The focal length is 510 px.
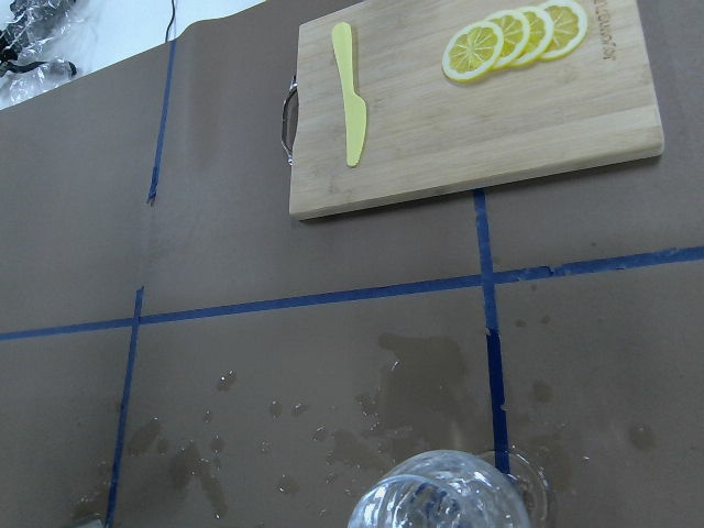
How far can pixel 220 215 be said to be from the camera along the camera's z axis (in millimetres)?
576

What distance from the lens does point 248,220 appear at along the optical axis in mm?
557

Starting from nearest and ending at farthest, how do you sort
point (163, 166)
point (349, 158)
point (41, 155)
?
point (349, 158)
point (163, 166)
point (41, 155)

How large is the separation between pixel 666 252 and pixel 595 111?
0.408 feet

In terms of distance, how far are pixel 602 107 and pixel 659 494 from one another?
28.7 centimetres

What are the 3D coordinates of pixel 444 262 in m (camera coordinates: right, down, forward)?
(0.080, 0.000, 0.445)

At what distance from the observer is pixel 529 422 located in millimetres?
381

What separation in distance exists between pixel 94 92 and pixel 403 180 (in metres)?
0.552

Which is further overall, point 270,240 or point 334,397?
point 270,240

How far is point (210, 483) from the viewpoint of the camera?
1.582ft

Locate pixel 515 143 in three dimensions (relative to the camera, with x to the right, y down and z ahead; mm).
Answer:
(137, -101, 430)

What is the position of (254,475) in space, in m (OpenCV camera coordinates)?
(-0.090, 0.195, 0.465)

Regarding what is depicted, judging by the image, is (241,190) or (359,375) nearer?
(359,375)

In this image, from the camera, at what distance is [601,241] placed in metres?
0.395

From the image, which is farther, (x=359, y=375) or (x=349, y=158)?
(x=349, y=158)

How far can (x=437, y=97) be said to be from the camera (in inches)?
18.74

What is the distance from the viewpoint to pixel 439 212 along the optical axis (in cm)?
46.1

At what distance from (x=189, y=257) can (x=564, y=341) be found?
0.401m

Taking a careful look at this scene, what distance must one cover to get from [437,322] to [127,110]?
545 millimetres

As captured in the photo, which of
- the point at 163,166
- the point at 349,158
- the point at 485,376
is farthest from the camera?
the point at 163,166

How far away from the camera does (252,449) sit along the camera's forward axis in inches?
18.66

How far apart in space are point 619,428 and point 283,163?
401 mm

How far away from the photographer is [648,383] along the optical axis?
0.356 m
